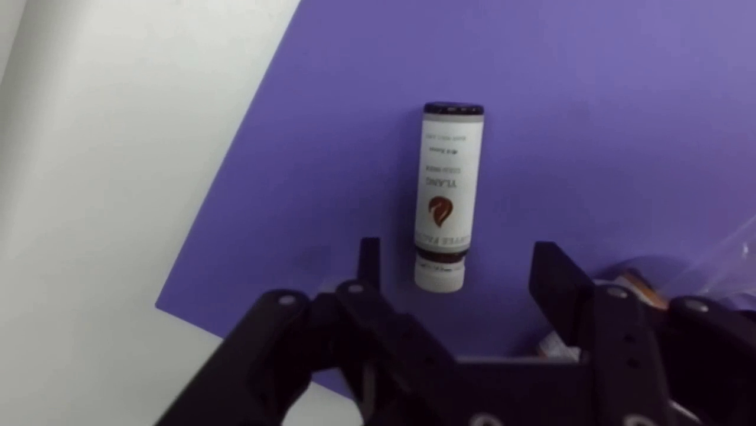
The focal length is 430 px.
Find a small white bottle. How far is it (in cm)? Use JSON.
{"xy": [450, 184], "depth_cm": 17.5}
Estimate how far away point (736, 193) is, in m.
0.196
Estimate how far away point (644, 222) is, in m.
0.200
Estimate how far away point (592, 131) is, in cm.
18.7
